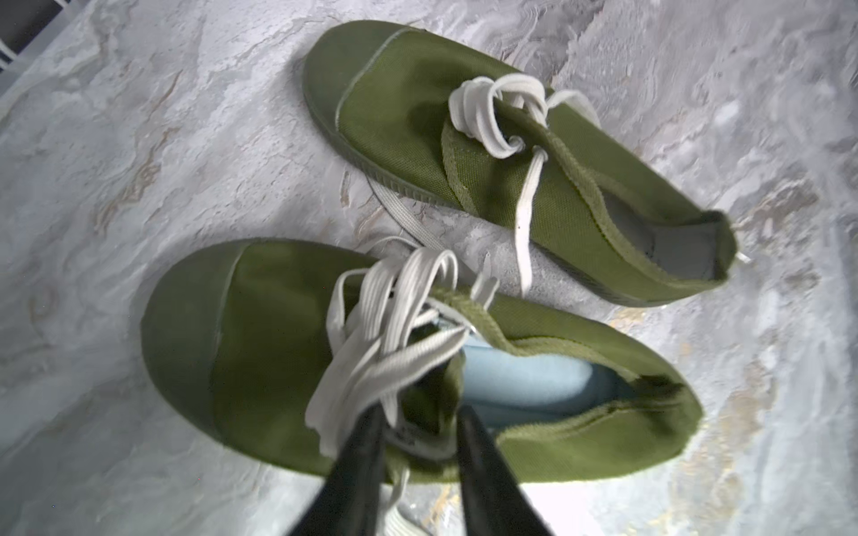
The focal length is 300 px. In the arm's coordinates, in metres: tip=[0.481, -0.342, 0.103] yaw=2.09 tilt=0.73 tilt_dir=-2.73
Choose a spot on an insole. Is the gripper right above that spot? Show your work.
Insole: pixel (546, 387)
Where the gripper would land: (408, 385)
Offset right in the picture ≈ 0.069 m
Offset up in the picture ≈ 0.002 m
Picture right, in the arm's axes = (cos(yaw), sin(yaw)) = (cos(2.09), sin(2.09)) = (-0.496, 0.868)
Picture up, in the arm's axes = (-sin(yaw), cos(yaw)) = (-0.868, -0.496)
Move = offset right · picture right + offset up · picture up = 0.069 · (-0.496, 0.868) + 0.002 · (-0.868, -0.496) = (-0.036, 0.059) m
New position = tip + move = (0.481, -0.342) + (-0.036, 0.059) = (0.445, -0.283) m
Distance to move = √((-0.036)² + 0.059²) = 0.069 m
Lined up (within 0.02 m)? 0.069 ≥ 0.02, so no
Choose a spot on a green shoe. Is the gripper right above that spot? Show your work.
Green shoe: pixel (412, 103)
Where the gripper would land: (408, 385)
Offset right in the picture ≈ -0.002 m
Offset up in the picture ≈ 0.146 m
Picture right, in the arm's axes = (cos(yaw), sin(yaw)) = (cos(2.09), sin(2.09)) = (-0.496, 0.868)
Picture up, in the arm's axes = (-sin(yaw), cos(yaw)) = (-0.868, -0.496)
Move = offset right · picture right + offset up · picture up = -0.002 · (-0.496, 0.868) + 0.146 · (-0.868, -0.496) = (-0.126, -0.074) m
New position = tip + move = (0.481, -0.342) + (-0.126, -0.074) = (0.355, -0.416) m
Distance to move = √((-0.126)² + (-0.074)²) = 0.146 m
Lined up (within 0.02 m)? 0.146 ≥ 0.02, so no
